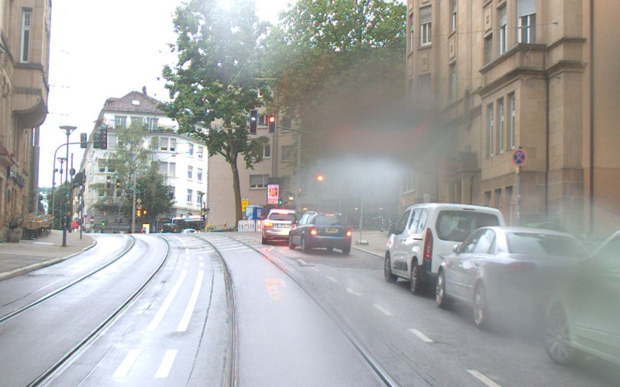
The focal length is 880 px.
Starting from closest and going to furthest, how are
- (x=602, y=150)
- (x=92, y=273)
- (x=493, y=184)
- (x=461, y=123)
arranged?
(x=92, y=273), (x=602, y=150), (x=493, y=184), (x=461, y=123)

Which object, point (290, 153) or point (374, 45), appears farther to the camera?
point (290, 153)

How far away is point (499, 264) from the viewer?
12.1 meters

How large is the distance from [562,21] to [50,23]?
2229 centimetres

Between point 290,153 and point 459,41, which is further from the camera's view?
point 290,153

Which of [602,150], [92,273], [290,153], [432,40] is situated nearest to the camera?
[92,273]

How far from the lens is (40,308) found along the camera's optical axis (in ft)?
42.1

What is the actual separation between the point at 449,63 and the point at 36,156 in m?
21.1

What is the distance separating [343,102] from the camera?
225 ft

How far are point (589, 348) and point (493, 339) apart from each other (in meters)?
1.82

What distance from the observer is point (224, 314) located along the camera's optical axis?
41.1ft

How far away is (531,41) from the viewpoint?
30902 millimetres

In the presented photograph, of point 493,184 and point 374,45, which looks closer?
point 493,184

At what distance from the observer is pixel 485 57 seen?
1464 inches

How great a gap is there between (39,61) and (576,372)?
30264 millimetres

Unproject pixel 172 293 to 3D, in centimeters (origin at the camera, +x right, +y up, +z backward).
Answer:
(-241, -168, -1531)

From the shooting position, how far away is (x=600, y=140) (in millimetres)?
29025

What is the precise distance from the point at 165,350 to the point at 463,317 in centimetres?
562

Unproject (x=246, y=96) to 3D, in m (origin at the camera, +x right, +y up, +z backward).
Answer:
(-5.65, 8.25, -78.11)

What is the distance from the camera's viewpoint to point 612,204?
94.6 ft

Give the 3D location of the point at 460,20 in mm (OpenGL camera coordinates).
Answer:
(6950, 7610, -40773)

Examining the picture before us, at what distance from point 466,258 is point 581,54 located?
1770 cm

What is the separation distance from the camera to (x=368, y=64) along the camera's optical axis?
69403 mm
